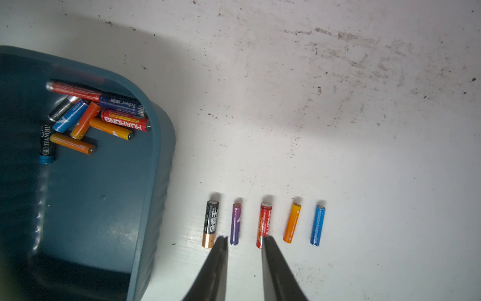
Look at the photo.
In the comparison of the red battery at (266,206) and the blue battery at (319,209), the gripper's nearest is the red battery.
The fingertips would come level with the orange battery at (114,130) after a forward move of ten centimetres.
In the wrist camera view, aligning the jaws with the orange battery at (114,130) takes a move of fourteen centimetres to the left and three centimetres up.
